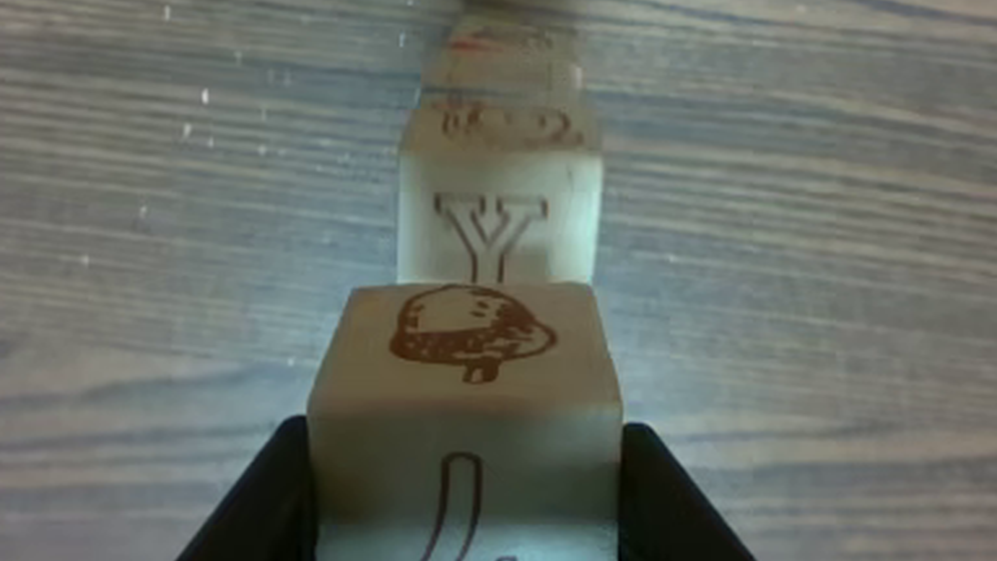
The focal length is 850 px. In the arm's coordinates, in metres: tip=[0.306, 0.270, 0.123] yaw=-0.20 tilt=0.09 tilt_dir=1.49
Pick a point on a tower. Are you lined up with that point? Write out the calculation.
Tower: at (502, 201)
Spot straight below the gripper: (494, 467)
Error right in the picture ≈ 0.001 m
Error up in the picture ≈ 0.016 m
Picture right, in the arm's axes = (cos(yaw), sin(yaw)) = (cos(-0.20), sin(-0.20)) = (0.980, -0.199)
Picture up, in the arm's axes = (-sin(yaw), cos(yaw)) = (0.199, 0.980)
Move = error right × picture right + error up × picture up = 0.001 × (0.980, -0.199) + 0.016 × (0.199, 0.980) = (0.004, 0.015) m
Goal = tip + move = (0.306, 0.270) + (0.004, 0.015) = (0.310, 0.285) m
Distance to move = √(0.004² + 0.015²) = 0.016 m
Lined up (within 0.02 m)? 0.016 < 0.02, so yes
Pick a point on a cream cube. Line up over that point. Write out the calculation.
Cream cube: at (460, 383)
Spot straight below the gripper: (494, 467)
Error right in the picture ≈ -0.003 m
Error up in the picture ≈ 0.015 m
Picture right, in the arm's axes = (cos(yaw), sin(yaw)) = (cos(-0.20), sin(-0.20)) = (0.980, -0.199)
Picture up, in the arm's axes = (-sin(yaw), cos(yaw)) = (0.199, 0.980)
Move = error right × picture right + error up × picture up = -0.003 × (0.980, -0.199) + 0.015 × (0.199, 0.980) = (0.000, 0.015) m
Goal = tip + move = (0.306, 0.270) + (0.000, 0.015) = (0.306, 0.285) m
Distance to move = √(0.000² + 0.015²) = 0.015 m
Lined up to begin with (within 0.02 m)? 0.015 < 0.02, so yes
